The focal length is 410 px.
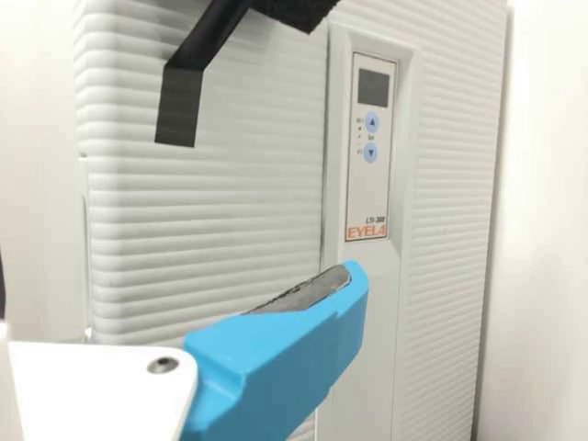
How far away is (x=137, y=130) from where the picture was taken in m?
0.18

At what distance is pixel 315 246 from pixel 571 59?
0.766ft

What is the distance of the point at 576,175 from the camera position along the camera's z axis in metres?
0.30

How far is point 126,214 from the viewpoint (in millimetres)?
177

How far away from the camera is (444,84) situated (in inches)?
10.86

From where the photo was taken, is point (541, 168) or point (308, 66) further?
point (541, 168)

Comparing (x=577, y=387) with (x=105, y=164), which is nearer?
(x=105, y=164)

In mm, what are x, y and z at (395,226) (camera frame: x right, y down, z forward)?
(65, 4, 263)

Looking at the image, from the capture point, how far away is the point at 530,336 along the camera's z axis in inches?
12.90

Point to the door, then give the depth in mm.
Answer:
(212, 211), 198 mm

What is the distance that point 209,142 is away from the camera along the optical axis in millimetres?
193

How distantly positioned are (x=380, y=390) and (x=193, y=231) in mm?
165

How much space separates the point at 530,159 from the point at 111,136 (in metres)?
0.29

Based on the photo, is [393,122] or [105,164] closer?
[105,164]

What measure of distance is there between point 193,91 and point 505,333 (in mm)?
307

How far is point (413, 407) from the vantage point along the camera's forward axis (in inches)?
11.52

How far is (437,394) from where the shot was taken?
0.31 metres

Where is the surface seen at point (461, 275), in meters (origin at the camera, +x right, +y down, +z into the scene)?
(0.127, 0.042, 0.314)
